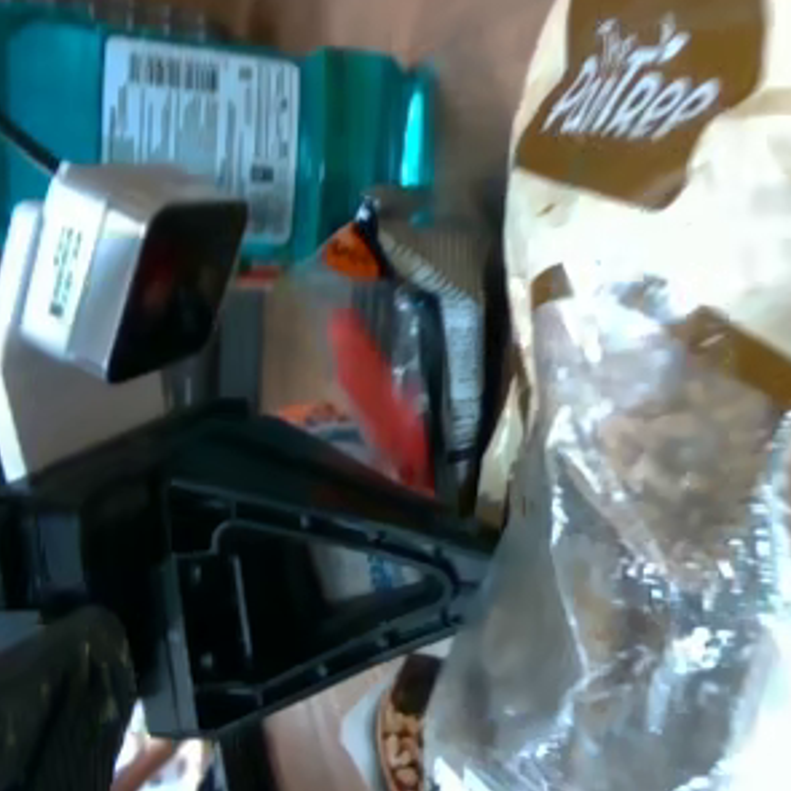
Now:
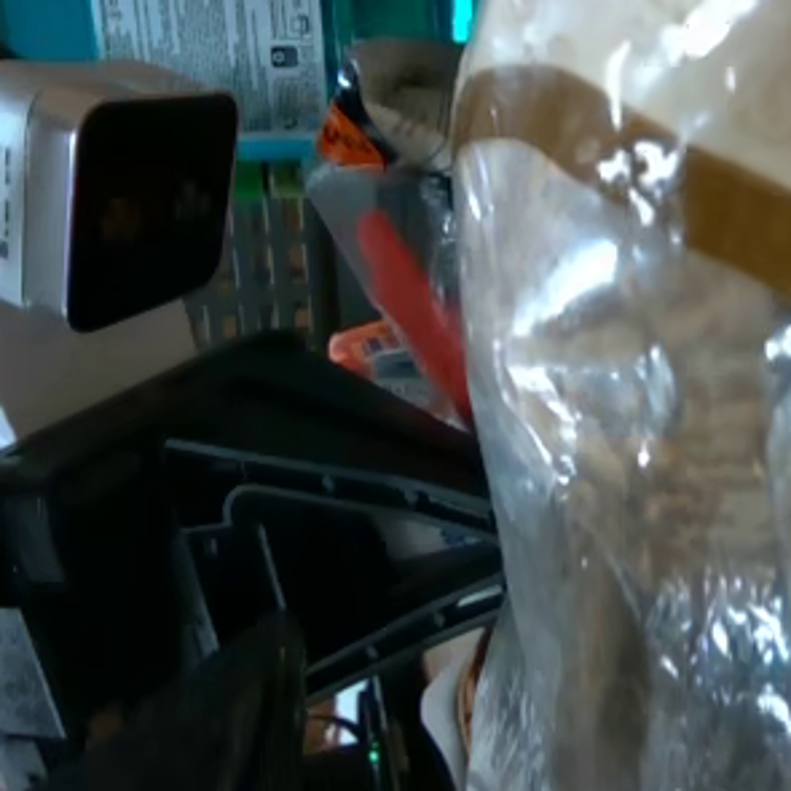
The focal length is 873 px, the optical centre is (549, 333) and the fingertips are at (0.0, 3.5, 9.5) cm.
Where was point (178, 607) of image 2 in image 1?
[159, 621]
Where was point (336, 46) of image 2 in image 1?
[308, 171]
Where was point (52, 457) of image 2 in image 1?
[78, 484]
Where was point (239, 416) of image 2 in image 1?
[230, 463]
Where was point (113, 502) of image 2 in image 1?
[135, 527]
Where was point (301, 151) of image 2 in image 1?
[261, 250]
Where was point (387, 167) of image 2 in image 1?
[380, 279]
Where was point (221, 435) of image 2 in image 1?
[216, 477]
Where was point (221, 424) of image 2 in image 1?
[215, 469]
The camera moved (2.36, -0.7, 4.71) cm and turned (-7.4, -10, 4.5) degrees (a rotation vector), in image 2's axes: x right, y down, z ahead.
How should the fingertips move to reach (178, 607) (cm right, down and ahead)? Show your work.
Match in image 1: (159, 621)
Lens distortion: small
Without the rotation = (159, 621) rotated by (7.4, 10, -4.5) degrees = (357, 509)
Parallax in x = 357 − 178 = 179 px
Pixels from centre = 357 − 549 = -192 px
Depth = (focal length × move right − pixels from centre × move ahead) / parallax = (873 × 2.36 − (-192) × 4.71) / 179 = (2060.28 − (-904.32)) / 179 = 2964.6 / 179 = 16.6 cm
Right of the camera = (x − centre x) × depth / focal length = (178 − 549) × 16.6 / 873 = -7.1 cm
Down from the camera = (y − centre y) × depth / focal length = (607 − 333) × 16.6 / 873 = 5.2 cm
Offset = (right, down, depth) − fingertips = (-7.1, 5.2, 16.6) − (0.0, 3.5, 9.5) = (-7.1, 1.7, 7.1) cm
Would closing now pinch that exact spot? no
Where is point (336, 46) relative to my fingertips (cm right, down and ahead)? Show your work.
Match in image 1: (308, 171)
Lens distortion: small
Without the rotation = (308, 171) rotated by (7.4, 10, -4.5) degrees = (445, 72)
Parallax in x = 445 − 336 = 109 px
Pixels from centre = 445 − 549 = -104 px
Depth = (focal length × move right − pixels from centre × move ahead) / parallax = (873 × 2.36 − (-104) × 4.71) / 109 = (2060.28 − (-489.84)) / 109 = 2550.12 / 109 = 23.4 cm
Right of the camera = (x − centre x) × depth / focal length = (336 − 549) × 23.4 / 873 = -5.7 cm
Down from the camera = (y − centre y) × depth / focal length = (46 − 333) × 23.4 / 873 = -7.7 cm
Offset = (right, down, depth) − fingertips = (-5.7, -7.7, 23.4) − (0.0, 3.5, 9.5) = (-5.7, -11.2, 13.9) cm
Would closing now pinch that exact spot? no
